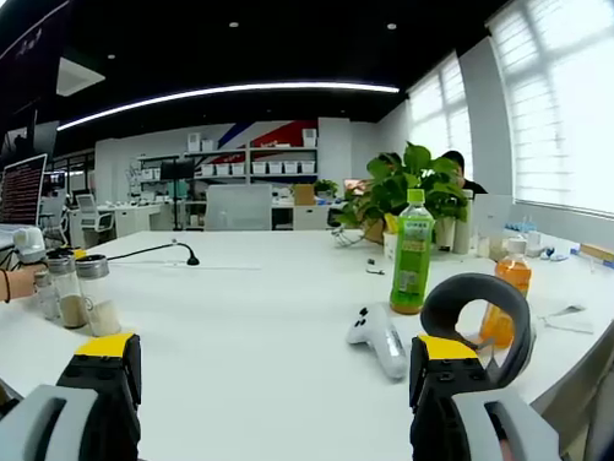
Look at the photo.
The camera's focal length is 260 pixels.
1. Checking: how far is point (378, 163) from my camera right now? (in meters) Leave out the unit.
0.847
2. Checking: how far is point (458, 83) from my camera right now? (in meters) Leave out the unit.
2.353
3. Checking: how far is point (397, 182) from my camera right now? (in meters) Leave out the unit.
0.743
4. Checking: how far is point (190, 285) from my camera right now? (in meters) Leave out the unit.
0.544
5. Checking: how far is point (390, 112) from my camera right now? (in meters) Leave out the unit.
4.754
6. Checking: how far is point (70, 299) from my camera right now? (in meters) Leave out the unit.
0.273
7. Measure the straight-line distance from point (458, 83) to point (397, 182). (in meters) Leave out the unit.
2.771
